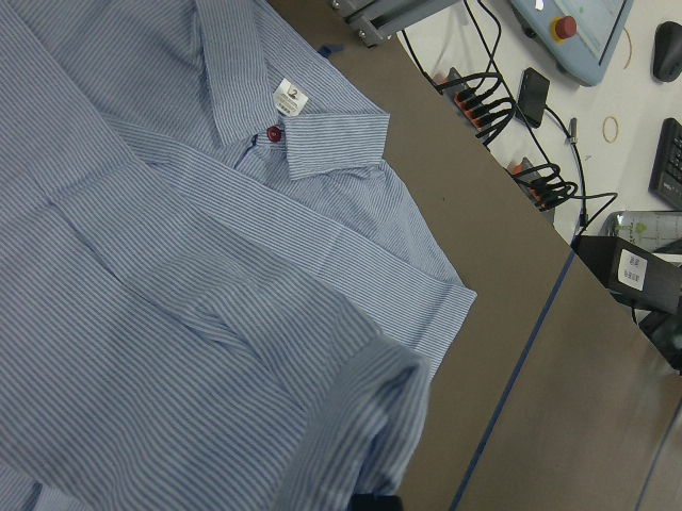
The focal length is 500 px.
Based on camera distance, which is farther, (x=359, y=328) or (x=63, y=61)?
(x=63, y=61)

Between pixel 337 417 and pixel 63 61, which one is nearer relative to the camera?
pixel 337 417

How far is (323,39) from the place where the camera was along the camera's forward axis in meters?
0.413

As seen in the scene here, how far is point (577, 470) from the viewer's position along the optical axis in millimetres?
663

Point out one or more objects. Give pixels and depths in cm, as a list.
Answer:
- collar [321,133]: 40.9 cm

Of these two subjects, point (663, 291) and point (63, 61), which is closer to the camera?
point (63, 61)

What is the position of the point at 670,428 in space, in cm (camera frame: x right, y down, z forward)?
(53.6, 27.7, 80.2)

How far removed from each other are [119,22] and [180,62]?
4.4cm

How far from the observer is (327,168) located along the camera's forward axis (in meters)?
0.410

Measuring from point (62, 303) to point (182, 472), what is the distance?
124 millimetres

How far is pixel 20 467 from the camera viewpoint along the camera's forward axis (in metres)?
0.269

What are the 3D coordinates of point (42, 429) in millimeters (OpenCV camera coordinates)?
(-166, 95, 273)

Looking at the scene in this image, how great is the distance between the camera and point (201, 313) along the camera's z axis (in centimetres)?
29.9

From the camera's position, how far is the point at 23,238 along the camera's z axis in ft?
0.989

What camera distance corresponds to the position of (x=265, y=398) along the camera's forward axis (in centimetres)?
28.2

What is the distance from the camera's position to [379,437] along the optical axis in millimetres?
172

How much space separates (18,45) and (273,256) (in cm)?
20.1

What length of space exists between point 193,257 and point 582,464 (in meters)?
0.613
